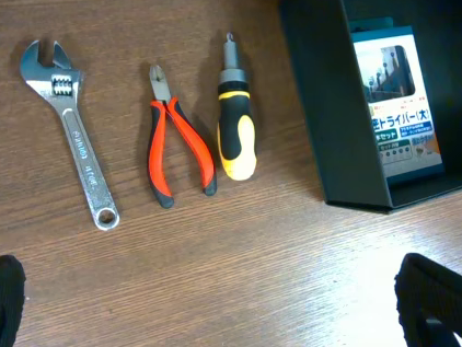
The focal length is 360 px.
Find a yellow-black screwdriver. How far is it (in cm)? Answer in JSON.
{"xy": [235, 124], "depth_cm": 26.8}
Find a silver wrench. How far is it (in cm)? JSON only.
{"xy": [54, 80], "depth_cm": 25.9}
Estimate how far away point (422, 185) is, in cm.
27.7
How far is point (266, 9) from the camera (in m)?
0.31
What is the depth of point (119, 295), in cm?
26.9
